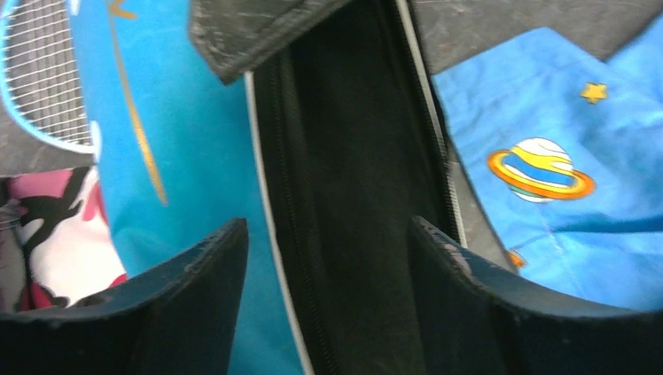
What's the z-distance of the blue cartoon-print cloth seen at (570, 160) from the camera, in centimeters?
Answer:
22.2 centimeters from the camera.
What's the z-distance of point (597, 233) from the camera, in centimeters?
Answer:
21.2 centimeters from the camera.
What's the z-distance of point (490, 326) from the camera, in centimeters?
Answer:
7.2 centimeters from the camera.
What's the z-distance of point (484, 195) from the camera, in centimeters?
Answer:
23.6 centimeters from the camera.
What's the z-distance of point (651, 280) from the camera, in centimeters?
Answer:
21.0 centimeters from the camera.
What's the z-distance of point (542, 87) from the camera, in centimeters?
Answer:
23.1 centimeters from the camera.
